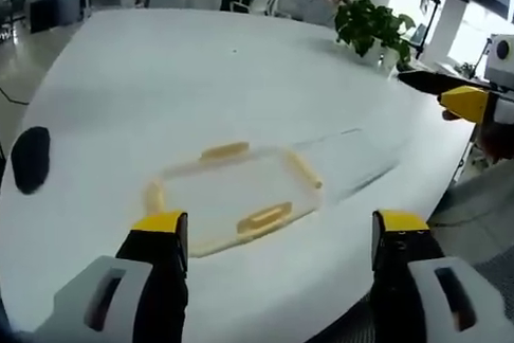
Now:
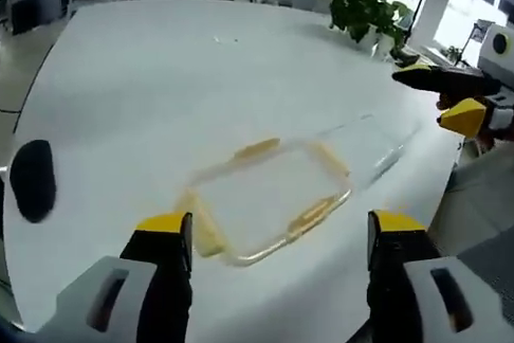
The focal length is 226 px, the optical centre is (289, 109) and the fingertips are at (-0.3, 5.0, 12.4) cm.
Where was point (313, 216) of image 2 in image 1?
[266, 220]
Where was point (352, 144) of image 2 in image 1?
[329, 157]
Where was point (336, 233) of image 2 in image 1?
[299, 242]
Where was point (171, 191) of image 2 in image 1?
[143, 182]
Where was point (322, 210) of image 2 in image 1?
[276, 215]
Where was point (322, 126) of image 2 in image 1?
[304, 137]
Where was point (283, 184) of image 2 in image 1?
[248, 188]
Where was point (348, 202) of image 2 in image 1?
[316, 213]
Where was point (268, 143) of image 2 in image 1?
[236, 147]
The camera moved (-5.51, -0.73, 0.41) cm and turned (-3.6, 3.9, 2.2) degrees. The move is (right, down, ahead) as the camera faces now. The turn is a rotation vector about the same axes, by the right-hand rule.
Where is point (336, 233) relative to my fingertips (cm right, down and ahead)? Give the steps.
In image 1: (299, 242)
Lens distortion: too large to triangulate
Depth by eye: about 21.4 cm
Right of the camera: about 5.1 cm
Down from the camera: about 13.4 cm
Offset = (right, down, depth) - fingertips = (5.1, 13.4, 21.4) - (-0.3, 5.0, 12.4) = (5.4, 8.4, 9.0) cm
Between the fingers? no
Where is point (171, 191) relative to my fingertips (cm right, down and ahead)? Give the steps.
In image 1: (143, 182)
Lens distortion: too large to triangulate
Depth by eye: about 19.8 cm
Right of the camera: about -12.1 cm
Down from the camera: about 8.3 cm
Offset = (right, down, depth) - fingertips = (-12.1, 8.3, 19.8) - (-0.3, 5.0, 12.4) = (-11.8, 3.3, 7.4) cm
Between the fingers? no
